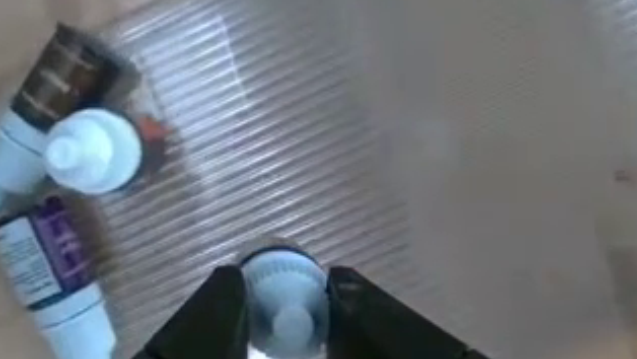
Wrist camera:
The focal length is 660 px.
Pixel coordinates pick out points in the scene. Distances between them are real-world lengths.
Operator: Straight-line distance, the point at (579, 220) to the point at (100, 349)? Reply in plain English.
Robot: The distance of the point at (579, 220) from the point at (100, 349) is about 0.13 m.
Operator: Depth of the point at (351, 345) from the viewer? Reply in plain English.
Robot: Seen from the camera, the point at (351, 345) lies at a depth of 0.09 m.
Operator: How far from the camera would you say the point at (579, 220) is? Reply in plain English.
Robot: The distance between the lens and the point at (579, 220) is 0.17 m.
